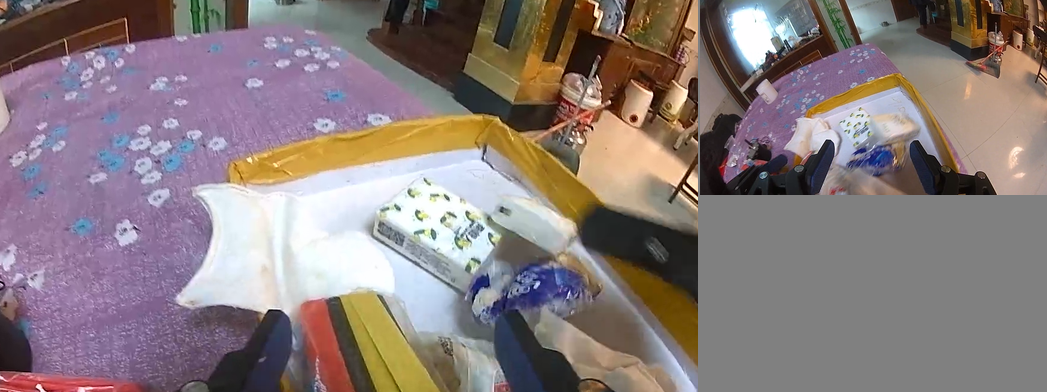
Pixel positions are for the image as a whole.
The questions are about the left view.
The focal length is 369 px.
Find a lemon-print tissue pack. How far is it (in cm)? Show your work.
Position in the image: (433, 236)
Edges: (390, 199), (484, 261)
Apparent size = sqrt((484 - 390)**2 + (261 - 199)**2) = 113 px
Real size ~ 7.0 cm
Distance from the camera = focal length * real size / apparent size = 369 * 7.0 / 113 = 22.9 cm
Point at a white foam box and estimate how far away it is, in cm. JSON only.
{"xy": [371, 140], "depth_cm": 27.1}
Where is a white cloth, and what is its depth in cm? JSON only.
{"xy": [276, 246], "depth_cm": 18.3}
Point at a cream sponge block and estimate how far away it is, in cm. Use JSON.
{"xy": [534, 223], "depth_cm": 22.7}
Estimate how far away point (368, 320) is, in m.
0.16
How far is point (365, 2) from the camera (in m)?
4.37
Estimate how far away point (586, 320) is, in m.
0.21
